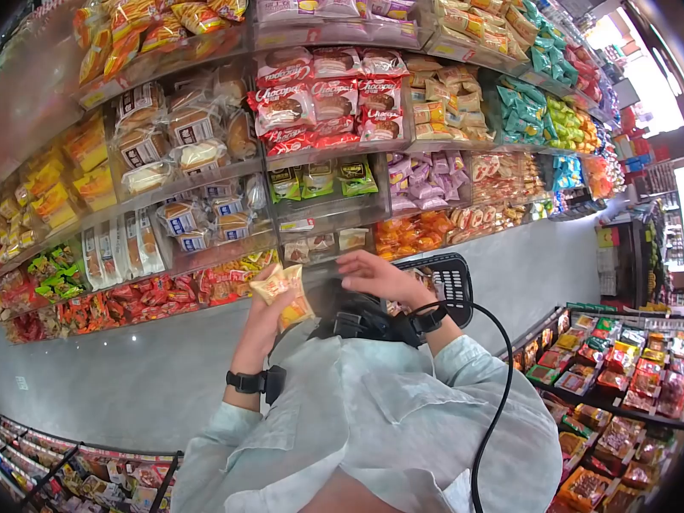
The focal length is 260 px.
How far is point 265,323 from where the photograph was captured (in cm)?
41.0

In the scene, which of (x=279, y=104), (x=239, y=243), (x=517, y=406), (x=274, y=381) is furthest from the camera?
(x=239, y=243)

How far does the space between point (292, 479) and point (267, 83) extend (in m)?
0.519

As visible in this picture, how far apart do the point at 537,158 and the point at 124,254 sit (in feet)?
5.445

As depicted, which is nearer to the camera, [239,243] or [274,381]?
[274,381]

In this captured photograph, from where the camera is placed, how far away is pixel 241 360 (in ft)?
1.289

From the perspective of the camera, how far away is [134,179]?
35.5cm

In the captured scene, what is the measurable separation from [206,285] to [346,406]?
25.65 inches

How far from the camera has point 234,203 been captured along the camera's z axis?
639 millimetres

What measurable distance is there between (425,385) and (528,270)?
2237 mm

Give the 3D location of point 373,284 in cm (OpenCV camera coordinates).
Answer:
(5.5, 4.9, 45.3)

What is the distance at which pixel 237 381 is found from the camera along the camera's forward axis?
381 millimetres

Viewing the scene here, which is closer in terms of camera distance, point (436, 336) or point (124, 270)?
point (436, 336)

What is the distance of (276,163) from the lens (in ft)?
1.505

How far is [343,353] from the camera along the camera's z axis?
398 mm

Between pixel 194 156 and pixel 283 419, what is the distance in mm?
430

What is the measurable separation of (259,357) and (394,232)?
575 mm

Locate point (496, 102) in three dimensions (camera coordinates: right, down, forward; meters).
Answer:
(0.422, -0.418, 0.531)

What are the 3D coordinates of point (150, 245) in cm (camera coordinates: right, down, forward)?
(-48.1, -2.8, 53.2)

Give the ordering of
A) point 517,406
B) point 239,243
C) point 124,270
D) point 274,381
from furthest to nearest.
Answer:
point 239,243 → point 124,270 → point 274,381 → point 517,406

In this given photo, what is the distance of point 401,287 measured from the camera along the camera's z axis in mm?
441

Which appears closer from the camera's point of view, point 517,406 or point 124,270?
point 517,406

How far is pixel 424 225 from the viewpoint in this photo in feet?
2.985
